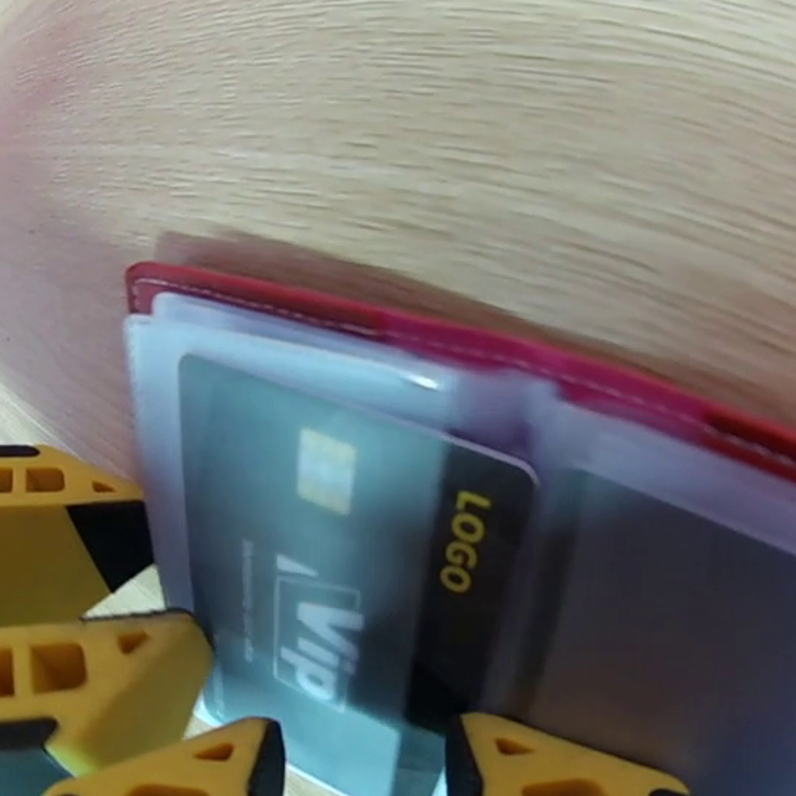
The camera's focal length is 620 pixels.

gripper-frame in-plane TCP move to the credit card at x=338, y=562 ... Left by 0.5 cm / up by 2.8 cm
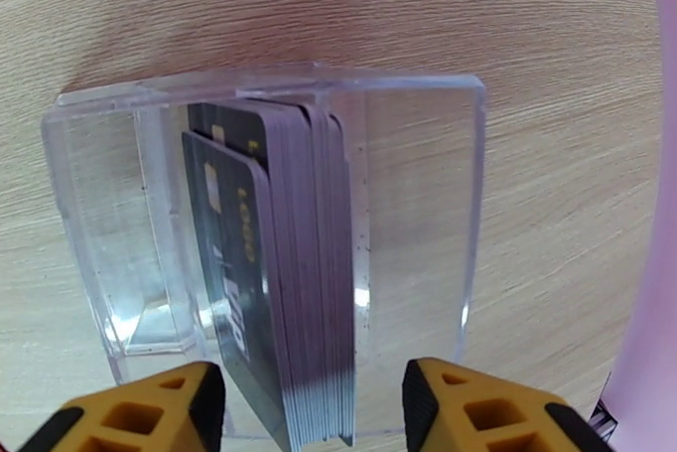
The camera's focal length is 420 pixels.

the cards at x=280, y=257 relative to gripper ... Left by 0.8 cm / up by 3.4 cm / forward by 0.5 cm
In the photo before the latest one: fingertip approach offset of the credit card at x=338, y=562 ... 1.2 cm
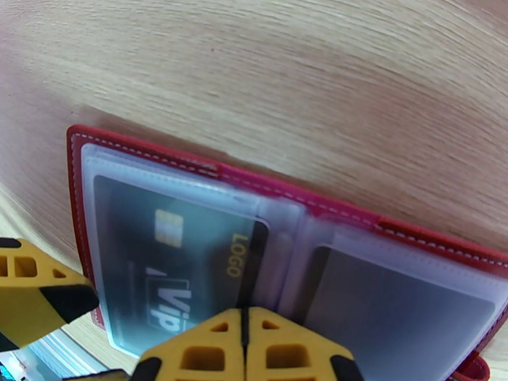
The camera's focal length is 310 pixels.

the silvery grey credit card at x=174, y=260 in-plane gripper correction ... Left by 2.3 cm / up by 1.9 cm
